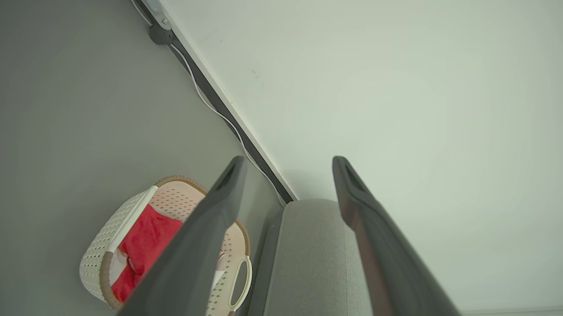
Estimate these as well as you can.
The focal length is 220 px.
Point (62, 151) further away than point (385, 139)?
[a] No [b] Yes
a
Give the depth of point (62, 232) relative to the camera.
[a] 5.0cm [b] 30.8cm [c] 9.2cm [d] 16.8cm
b
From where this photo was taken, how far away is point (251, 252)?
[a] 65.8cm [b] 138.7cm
a
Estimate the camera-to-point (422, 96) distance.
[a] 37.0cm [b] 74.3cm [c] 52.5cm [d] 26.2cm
c
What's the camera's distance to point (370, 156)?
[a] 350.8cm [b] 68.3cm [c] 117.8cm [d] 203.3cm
b
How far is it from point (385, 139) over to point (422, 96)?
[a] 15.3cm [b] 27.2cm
a
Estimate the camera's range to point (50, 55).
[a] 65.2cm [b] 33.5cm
b
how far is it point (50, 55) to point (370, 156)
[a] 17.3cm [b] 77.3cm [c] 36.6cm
b
